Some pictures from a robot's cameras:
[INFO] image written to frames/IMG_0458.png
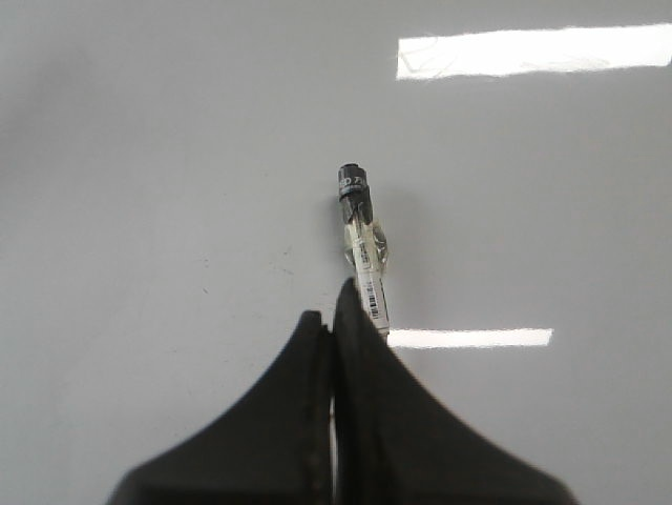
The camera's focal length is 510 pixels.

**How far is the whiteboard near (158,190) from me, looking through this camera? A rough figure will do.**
38 cm

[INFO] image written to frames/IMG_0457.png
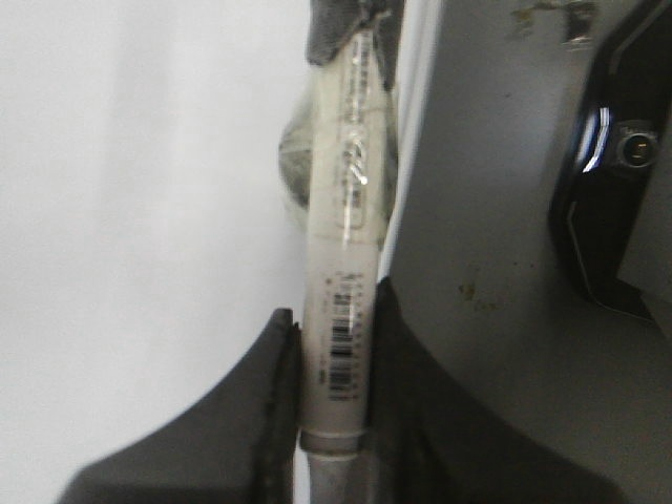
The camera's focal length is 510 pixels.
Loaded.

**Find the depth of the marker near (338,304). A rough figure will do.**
10 cm

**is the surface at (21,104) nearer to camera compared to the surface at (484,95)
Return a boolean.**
True

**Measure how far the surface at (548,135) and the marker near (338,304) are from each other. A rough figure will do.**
95 cm

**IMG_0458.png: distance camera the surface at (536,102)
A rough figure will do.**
39 cm

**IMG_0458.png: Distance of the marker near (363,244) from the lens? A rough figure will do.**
34 cm

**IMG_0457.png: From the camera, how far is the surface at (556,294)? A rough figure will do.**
101 cm

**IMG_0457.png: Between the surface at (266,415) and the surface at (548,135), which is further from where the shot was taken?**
The surface at (548,135)

